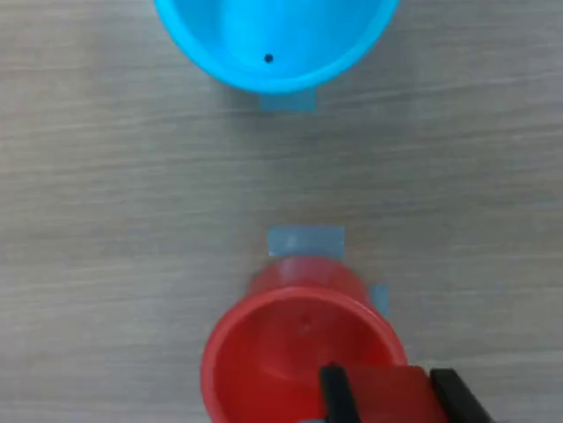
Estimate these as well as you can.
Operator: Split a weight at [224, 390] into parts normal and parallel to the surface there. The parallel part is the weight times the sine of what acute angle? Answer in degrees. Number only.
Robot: 88
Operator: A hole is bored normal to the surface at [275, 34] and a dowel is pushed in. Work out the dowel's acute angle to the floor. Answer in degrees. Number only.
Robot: 86
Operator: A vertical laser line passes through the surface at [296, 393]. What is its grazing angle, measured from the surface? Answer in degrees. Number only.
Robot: 9
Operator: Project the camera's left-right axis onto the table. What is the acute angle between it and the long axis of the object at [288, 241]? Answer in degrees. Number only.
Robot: 0
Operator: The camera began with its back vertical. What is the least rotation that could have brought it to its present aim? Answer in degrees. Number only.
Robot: 77
